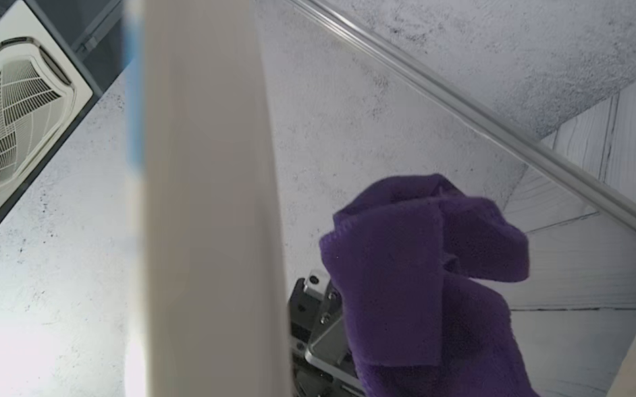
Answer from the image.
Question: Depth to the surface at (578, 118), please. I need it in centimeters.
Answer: 74.2

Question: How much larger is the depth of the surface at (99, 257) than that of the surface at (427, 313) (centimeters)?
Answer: 44.5

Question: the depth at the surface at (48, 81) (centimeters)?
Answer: 186.0

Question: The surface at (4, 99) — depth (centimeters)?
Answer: 168.9

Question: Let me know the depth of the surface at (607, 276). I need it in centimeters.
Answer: 84.3

